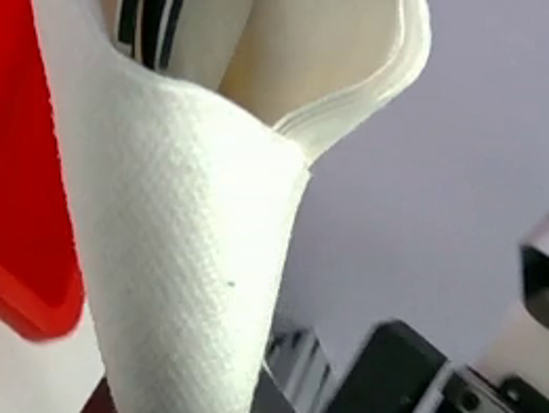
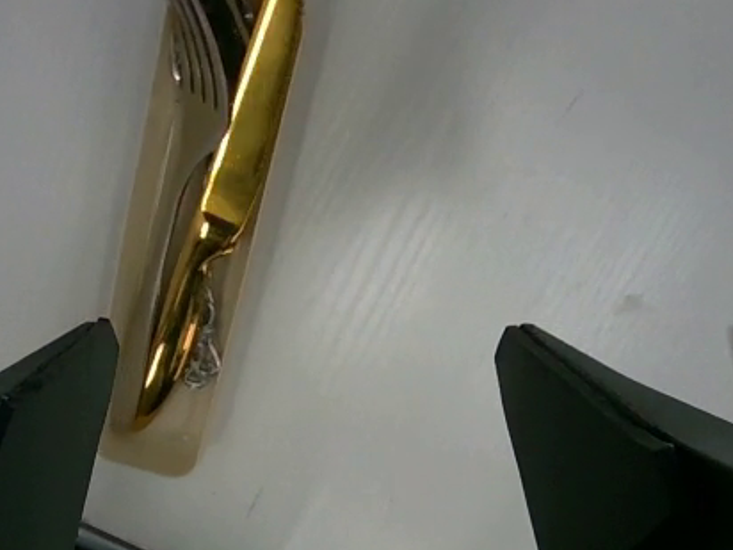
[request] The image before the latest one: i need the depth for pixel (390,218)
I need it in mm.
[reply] 729 mm.
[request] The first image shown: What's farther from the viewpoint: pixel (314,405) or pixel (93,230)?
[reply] Pixel (314,405).
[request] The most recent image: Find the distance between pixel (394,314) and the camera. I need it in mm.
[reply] 289 mm.
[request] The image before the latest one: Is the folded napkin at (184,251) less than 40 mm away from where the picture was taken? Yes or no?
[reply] No.
